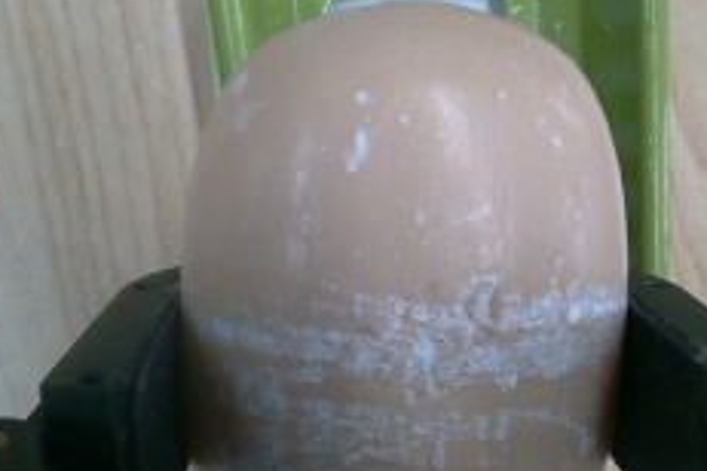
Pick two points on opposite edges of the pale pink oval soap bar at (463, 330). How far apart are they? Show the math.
Real span ~ 4.8 cm
Endpoints: (185, 330), (619, 330)
Apparent span = 619 - 185 = 434 px
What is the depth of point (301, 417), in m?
0.068
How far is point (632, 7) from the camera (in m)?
0.137
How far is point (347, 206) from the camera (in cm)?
6.3
